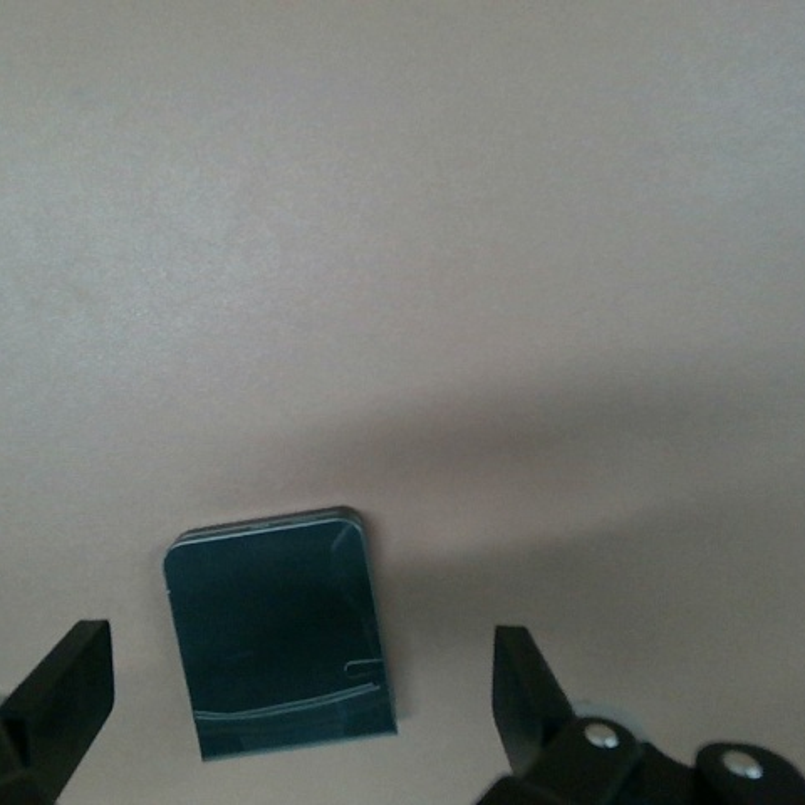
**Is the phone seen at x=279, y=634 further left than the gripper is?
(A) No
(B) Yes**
B

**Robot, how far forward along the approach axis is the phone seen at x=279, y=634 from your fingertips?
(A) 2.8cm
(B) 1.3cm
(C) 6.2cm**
C

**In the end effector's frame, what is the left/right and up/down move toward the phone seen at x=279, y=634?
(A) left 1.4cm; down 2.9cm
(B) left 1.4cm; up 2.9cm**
A

